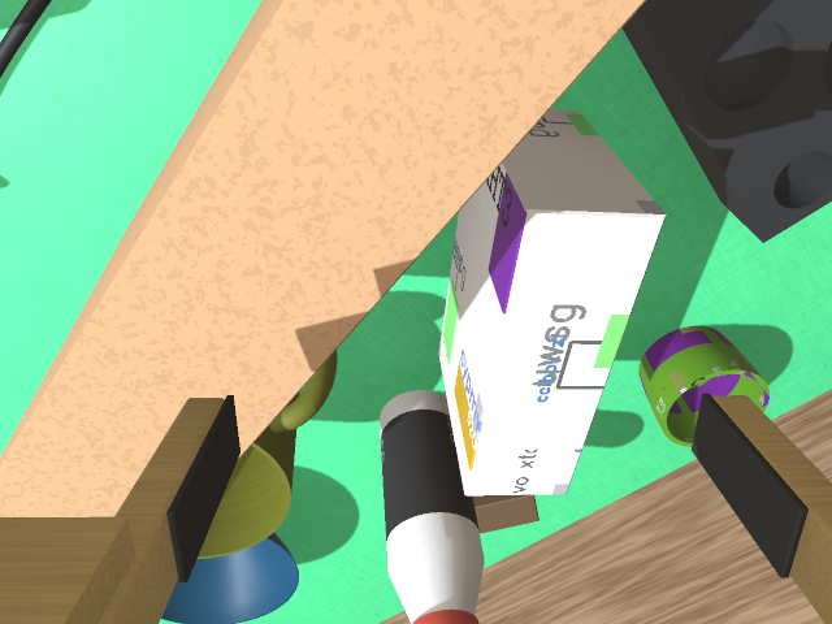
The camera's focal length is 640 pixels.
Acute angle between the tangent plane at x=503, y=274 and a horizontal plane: 89 degrees
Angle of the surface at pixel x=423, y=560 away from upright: 19 degrees
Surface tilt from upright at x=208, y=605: 34 degrees
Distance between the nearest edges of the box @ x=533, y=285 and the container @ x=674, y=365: 6.8 cm
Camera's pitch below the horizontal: 53 degrees
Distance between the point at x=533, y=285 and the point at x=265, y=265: 11.3 cm
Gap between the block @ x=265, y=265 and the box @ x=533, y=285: 4.7 cm
